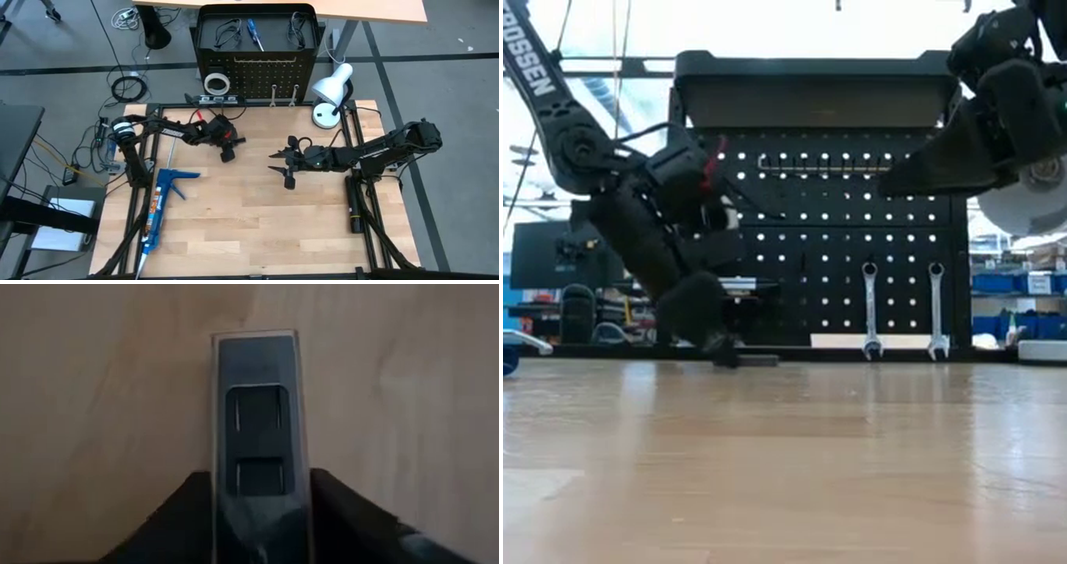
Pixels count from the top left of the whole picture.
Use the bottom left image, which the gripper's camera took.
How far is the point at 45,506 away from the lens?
111 mm

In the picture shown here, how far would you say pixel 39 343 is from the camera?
12.7 cm

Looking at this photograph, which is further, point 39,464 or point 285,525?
point 39,464

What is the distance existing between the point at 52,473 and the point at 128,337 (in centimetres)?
4.9

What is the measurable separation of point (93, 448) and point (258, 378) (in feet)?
0.180

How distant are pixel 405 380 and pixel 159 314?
3.18 inches

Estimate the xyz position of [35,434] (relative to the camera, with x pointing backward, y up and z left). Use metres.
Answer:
(-0.118, -0.003, 0.067)

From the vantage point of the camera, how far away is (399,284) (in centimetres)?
12.9

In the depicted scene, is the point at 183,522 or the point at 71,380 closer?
the point at 183,522

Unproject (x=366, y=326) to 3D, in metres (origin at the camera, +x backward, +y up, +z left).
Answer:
(-0.125, 0.031, -0.037)

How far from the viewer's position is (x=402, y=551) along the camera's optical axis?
0.213ft

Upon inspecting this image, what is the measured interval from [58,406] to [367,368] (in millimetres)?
97

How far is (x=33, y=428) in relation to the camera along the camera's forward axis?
119 mm

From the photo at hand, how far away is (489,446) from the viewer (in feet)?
0.369

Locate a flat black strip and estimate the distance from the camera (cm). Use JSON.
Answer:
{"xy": [258, 445], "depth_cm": 9.9}

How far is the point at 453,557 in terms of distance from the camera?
6.4 cm

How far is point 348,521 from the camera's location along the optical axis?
0.251 feet
